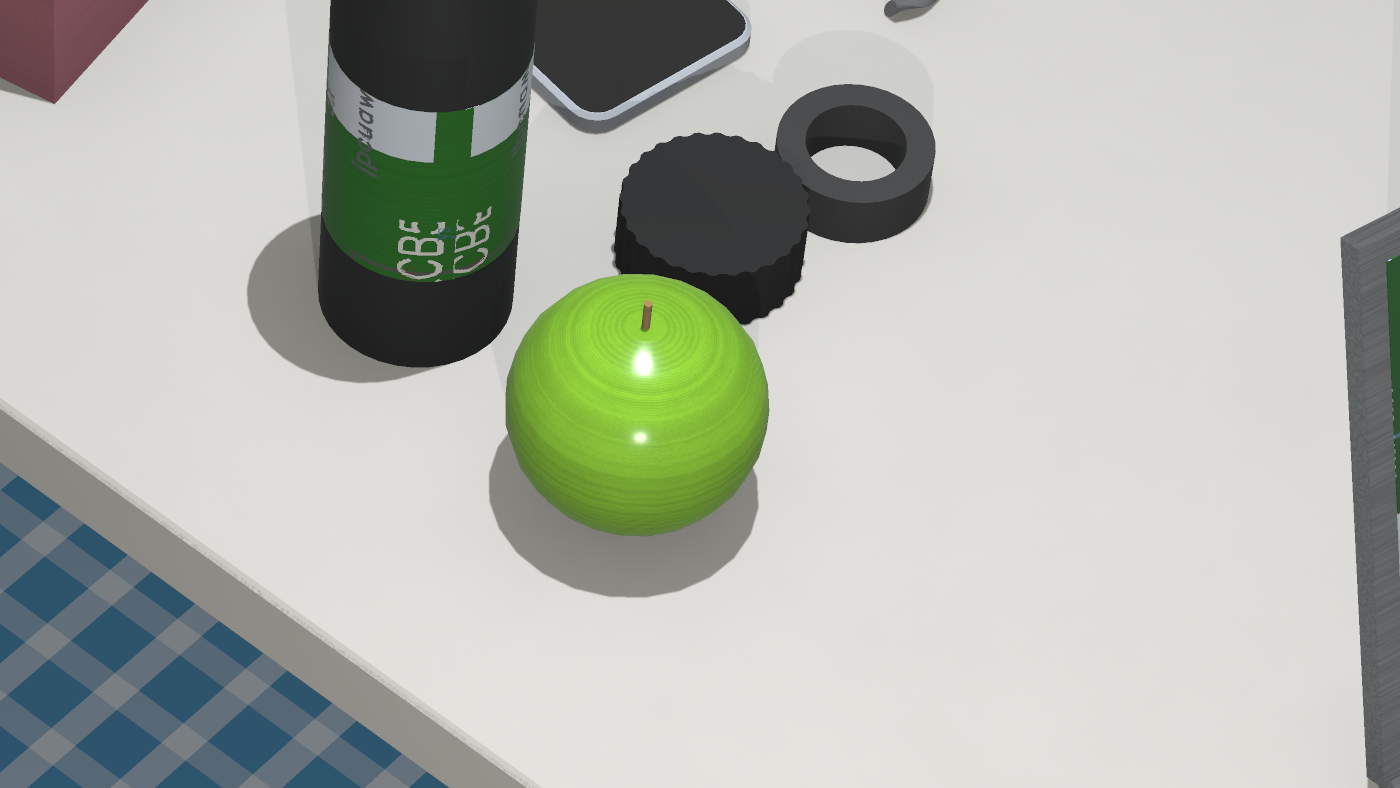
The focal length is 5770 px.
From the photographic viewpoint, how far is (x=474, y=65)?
165.3 centimetres

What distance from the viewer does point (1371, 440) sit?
159.6 cm

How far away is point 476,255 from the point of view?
172.0 cm

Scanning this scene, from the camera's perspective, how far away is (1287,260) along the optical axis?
5.932ft

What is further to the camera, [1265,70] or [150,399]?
[1265,70]

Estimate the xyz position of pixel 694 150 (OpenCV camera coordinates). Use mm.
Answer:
(-2, -75, 1785)

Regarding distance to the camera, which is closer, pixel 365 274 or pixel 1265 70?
pixel 365 274

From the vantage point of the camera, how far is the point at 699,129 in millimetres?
1824

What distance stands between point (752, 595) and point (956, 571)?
62 millimetres

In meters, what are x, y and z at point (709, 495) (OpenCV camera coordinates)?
(0.003, 0.030, 1.685)

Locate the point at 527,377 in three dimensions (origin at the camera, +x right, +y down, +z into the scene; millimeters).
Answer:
(-50, -5, 1682)

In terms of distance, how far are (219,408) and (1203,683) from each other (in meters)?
0.31

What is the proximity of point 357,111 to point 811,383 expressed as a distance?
0.18 meters

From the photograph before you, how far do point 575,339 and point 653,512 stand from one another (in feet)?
0.18

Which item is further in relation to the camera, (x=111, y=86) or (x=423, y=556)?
(x=111, y=86)

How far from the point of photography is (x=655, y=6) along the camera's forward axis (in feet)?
6.05

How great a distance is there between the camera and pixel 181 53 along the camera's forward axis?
1.83 m

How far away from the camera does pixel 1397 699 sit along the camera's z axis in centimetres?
165.2

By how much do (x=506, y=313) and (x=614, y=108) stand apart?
0.297 ft

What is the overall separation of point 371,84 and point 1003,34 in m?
0.28

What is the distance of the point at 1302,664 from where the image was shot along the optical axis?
5.599 feet
